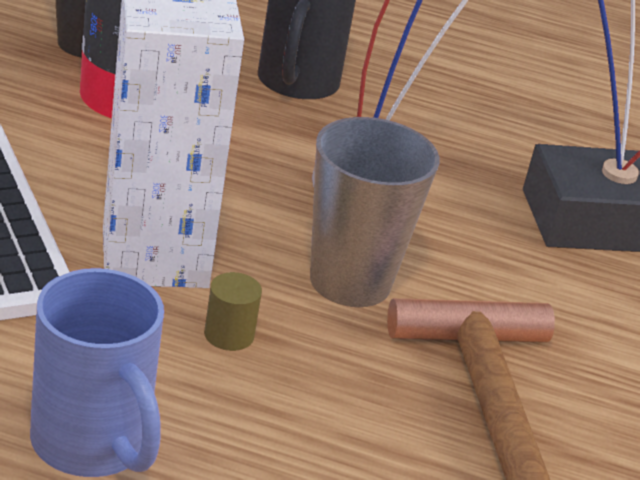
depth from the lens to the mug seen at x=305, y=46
approximately 117.8 centimetres
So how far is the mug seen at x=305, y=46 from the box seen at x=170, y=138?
approximately 30.3 centimetres
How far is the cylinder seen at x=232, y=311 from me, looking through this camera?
approximately 91.0 centimetres
